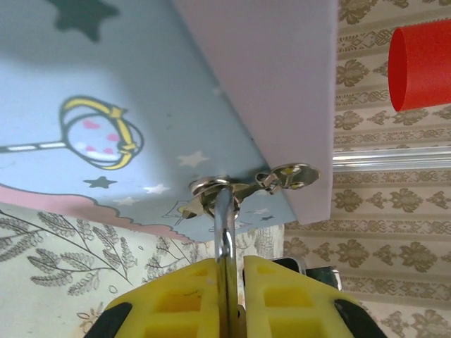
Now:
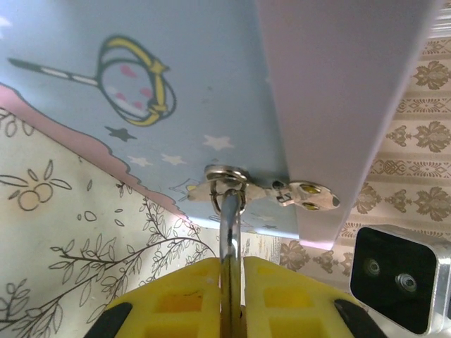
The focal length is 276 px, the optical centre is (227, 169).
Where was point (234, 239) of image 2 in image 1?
moved
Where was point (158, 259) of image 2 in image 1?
out of view
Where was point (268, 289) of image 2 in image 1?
on the gripper
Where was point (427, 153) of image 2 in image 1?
[414, 272]
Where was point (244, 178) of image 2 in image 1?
moved
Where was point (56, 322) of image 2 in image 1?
out of view
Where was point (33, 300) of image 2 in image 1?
out of view
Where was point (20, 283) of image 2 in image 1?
out of view
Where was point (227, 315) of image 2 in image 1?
on the gripper
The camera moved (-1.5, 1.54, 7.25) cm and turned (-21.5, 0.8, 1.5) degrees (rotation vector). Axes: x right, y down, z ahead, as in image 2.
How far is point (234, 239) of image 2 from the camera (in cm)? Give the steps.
Same point in image 1: it moved, so can't triangulate
Depth ≈ 7.3 cm
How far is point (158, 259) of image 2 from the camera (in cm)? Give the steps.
Same point in image 1: out of view, so can't triangulate
Depth ≈ 12.3 cm
